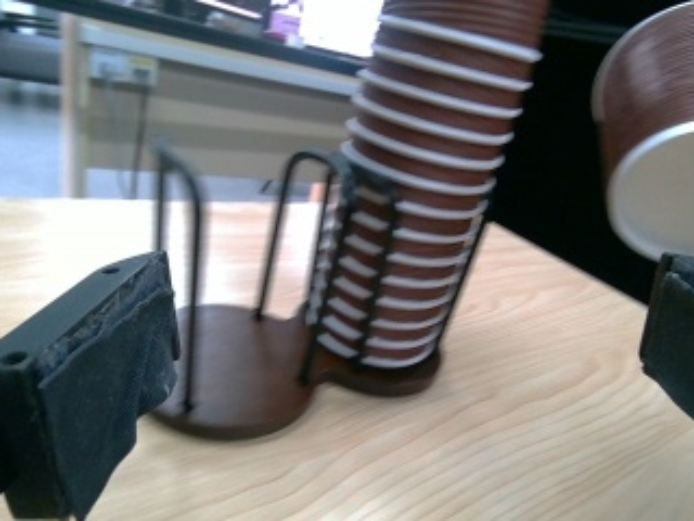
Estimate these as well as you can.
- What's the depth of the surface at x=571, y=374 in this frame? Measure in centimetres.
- 36.6 cm
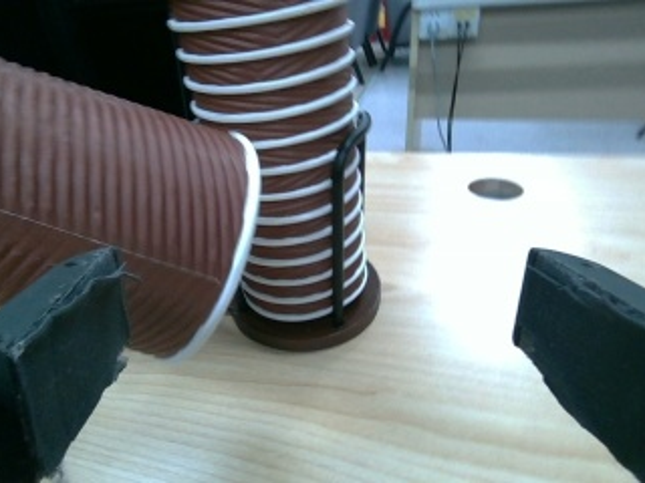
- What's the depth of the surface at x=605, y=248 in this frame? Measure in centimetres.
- 34.7 cm
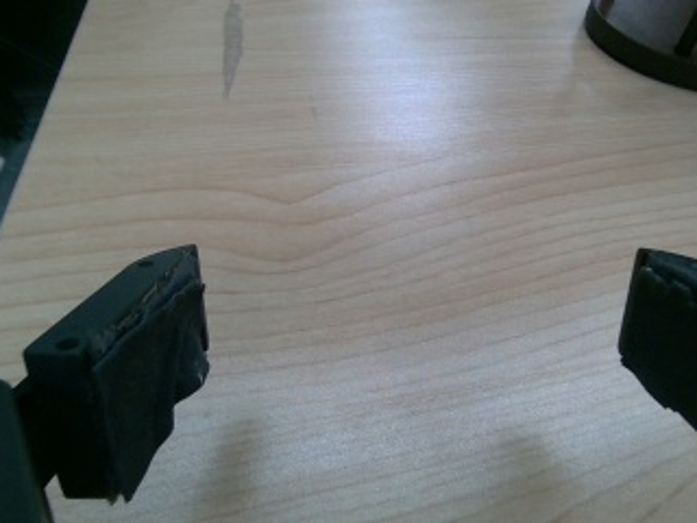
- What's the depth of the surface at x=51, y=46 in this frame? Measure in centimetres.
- 119.4 cm
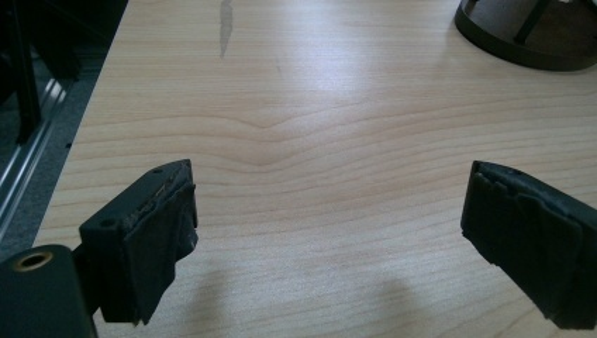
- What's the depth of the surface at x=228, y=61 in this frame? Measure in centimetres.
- 19.6 cm
